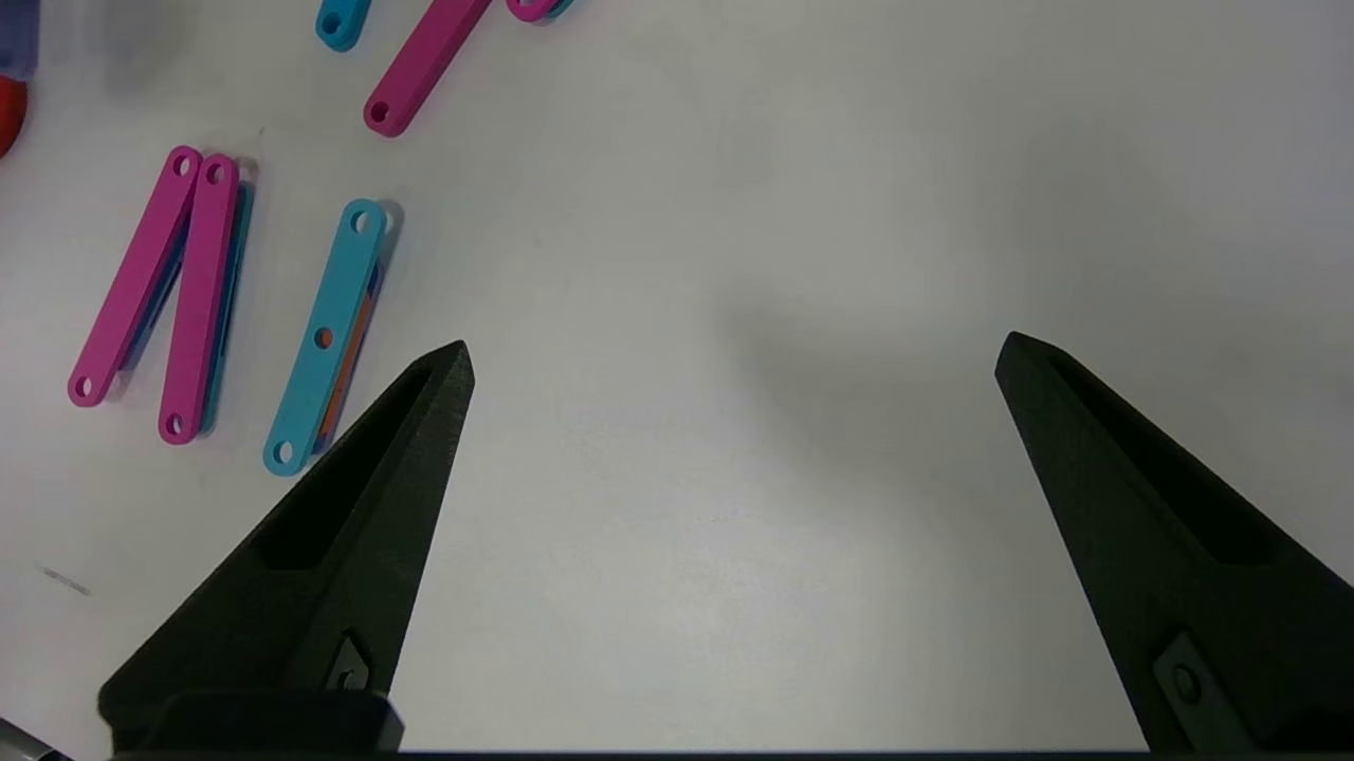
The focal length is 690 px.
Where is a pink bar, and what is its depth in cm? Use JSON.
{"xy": [218, 178], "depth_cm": 30.7}
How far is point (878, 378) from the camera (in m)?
0.236
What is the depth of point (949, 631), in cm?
22.4
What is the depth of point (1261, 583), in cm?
7.1
